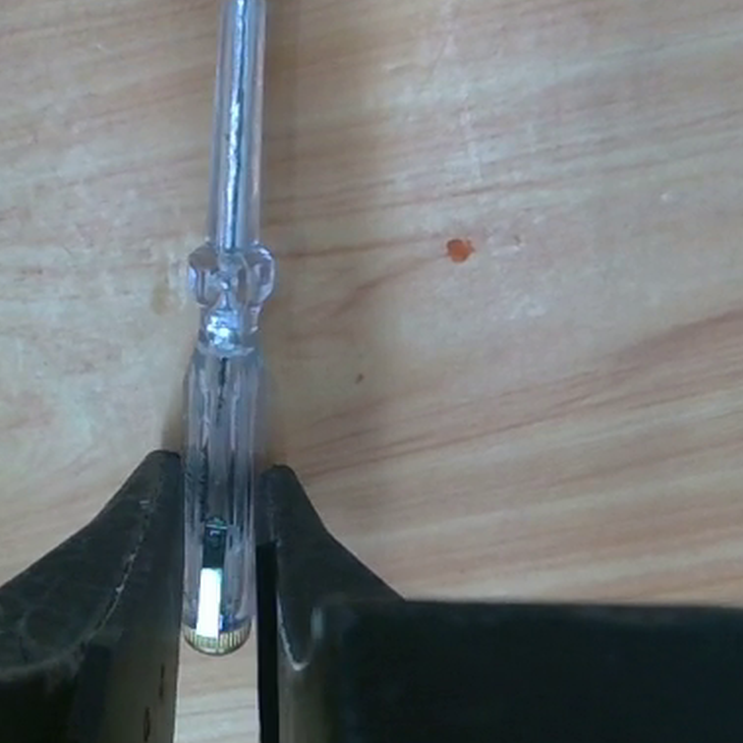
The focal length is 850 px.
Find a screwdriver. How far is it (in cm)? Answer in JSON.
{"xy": [230, 262], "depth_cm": 13.3}
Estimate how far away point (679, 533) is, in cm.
14.9
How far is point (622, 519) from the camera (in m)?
0.149
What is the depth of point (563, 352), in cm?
13.7
